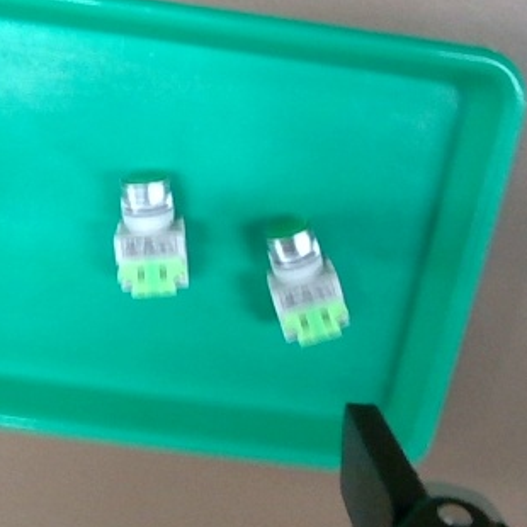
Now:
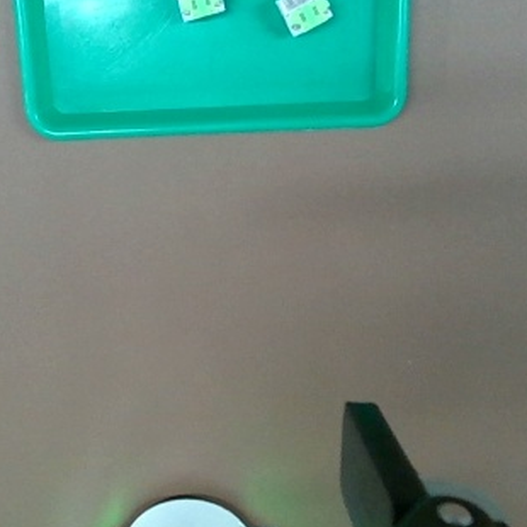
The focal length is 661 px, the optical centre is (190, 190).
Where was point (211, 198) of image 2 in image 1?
[122, 509]
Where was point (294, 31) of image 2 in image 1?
[288, 335]
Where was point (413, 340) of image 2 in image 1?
out of view
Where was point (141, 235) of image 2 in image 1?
out of view
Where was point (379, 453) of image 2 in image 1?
on the gripper
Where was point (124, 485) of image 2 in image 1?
out of view
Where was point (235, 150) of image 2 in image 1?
[168, 455]
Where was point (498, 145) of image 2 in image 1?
out of view
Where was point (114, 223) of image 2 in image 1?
out of view
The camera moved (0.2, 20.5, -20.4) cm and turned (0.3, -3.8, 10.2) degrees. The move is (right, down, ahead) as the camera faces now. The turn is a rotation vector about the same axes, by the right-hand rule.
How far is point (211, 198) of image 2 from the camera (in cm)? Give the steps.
Same point in image 1: (122, 509)
Lens distortion: small
With the camera's turn undone = (122, 509) rotated by (-0.3, 3.8, -10.2) degrees = (224, 516)
Disparity in y = 516 - 198 = 318 px
Pixels from centre = 516 - 190 = 326 px
Depth = (focal length * move down - pixels from centre * move ahead) / disparity = (661 * 20.5 - 326 * (-20.4)) / 318 = (13550.5 - (-6650.4)) / 318 = 20200.9 / 318 = 63.5 cm
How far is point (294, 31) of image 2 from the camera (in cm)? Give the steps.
Same point in image 1: (288, 335)
Lens distortion: small
With the camera's turn undone = (288, 335) rotated by (-0.3, 3.8, -10.2) degrees = (358, 317)
Disparity in y = 317 - 31 = 286 px
Pixels from centre = 317 - 190 = 127 px
Depth = (focal length * move down - pixels from centre * move ahead) / disparity = (661 * 20.5 - 127 * (-20.4)) / 286 = (13550.5 - (-2590.8)) / 286 = 16141.3 / 286 = 56.4 cm
